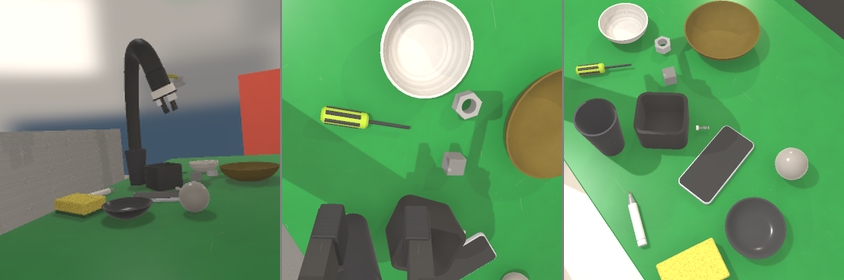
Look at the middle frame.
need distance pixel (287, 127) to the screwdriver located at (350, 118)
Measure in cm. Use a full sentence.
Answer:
The vector from pixel (287, 127) to the screwdriver located at (350, 118) has a length of 8.2 cm.
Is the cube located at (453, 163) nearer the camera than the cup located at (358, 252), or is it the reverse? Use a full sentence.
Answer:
Of the two, the cube located at (453, 163) and the cup located at (358, 252), the one nearest the camera is the cup.
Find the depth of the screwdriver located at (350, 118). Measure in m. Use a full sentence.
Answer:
The estimated depth of the screwdriver located at (350, 118) from the camera is 0.319 m.
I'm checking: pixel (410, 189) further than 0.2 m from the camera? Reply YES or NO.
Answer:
YES
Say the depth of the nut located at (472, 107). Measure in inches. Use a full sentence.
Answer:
Along the camera's viewing axis, the nut located at (472, 107) is 14.5 in out.
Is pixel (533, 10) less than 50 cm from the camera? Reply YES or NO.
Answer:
YES
